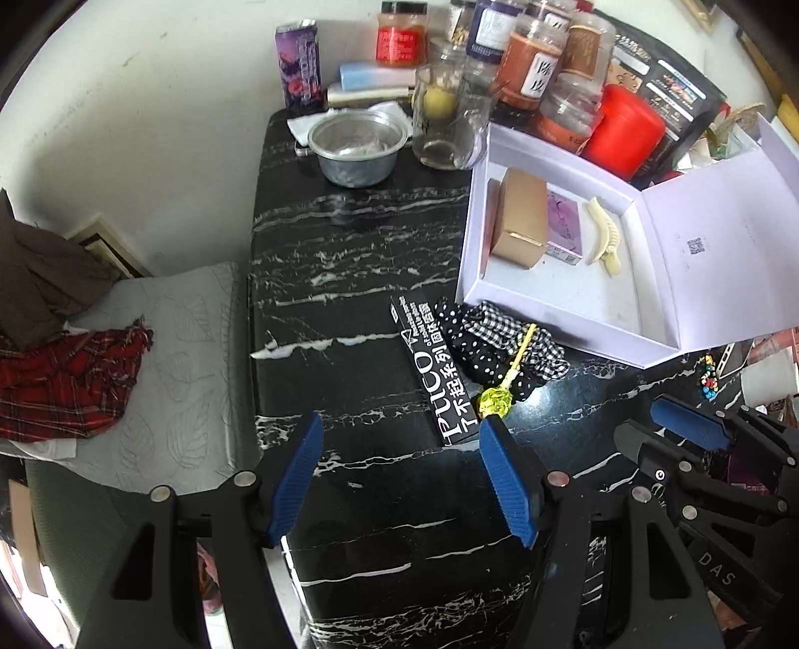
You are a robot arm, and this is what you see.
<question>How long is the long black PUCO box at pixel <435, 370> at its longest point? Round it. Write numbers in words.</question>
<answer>eleven centimetres</answer>
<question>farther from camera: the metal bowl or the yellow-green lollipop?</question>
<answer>the metal bowl</answer>
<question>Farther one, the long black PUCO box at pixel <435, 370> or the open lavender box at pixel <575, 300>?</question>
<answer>the open lavender box</answer>
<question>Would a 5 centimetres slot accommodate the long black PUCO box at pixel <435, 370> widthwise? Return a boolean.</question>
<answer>true</answer>
